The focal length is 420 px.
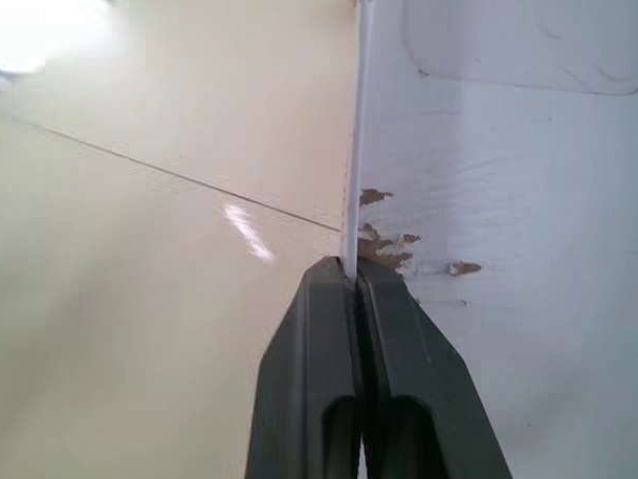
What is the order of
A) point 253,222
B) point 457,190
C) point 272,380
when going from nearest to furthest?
1. point 272,380
2. point 457,190
3. point 253,222

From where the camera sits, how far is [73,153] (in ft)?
1.246

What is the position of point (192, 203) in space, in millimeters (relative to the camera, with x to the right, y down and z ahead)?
(-94, -26, 305)

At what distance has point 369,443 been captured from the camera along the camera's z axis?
6.4 cm

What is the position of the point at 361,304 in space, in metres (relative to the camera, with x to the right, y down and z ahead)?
(0.008, 0.012, 0.074)

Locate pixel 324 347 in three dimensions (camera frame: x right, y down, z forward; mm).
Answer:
(1, 17, 64)

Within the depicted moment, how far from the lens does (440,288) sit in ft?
0.396

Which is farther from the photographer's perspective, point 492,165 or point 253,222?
point 253,222

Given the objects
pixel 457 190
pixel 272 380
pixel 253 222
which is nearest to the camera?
pixel 272 380

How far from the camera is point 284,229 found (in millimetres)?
273

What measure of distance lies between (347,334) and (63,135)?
442 mm

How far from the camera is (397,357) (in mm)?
63

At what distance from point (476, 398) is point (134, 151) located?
364mm

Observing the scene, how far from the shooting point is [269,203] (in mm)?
288

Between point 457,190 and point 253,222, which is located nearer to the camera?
point 457,190

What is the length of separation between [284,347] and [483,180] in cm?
9.6

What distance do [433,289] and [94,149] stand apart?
36.4cm

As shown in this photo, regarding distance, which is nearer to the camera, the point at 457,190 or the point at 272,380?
the point at 272,380

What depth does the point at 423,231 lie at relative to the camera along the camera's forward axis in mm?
126

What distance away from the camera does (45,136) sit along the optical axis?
409 millimetres

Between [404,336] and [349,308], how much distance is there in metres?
0.012

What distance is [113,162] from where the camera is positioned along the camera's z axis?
0.356 metres

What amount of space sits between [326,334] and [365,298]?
1.1cm
